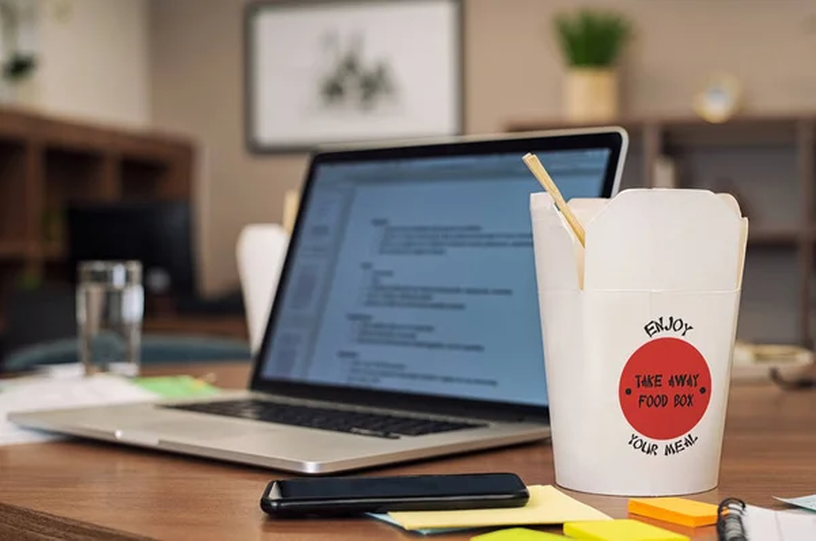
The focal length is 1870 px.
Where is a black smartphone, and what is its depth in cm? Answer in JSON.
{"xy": [392, 495], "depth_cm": 91.4}
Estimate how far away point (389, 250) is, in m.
1.303
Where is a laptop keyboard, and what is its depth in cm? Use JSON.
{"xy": [328, 417], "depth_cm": 120.5}
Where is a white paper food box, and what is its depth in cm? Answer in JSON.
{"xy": [639, 336], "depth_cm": 95.6}
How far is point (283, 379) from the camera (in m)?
1.362
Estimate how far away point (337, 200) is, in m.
1.374
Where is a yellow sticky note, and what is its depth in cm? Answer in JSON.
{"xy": [531, 513], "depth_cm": 90.2}
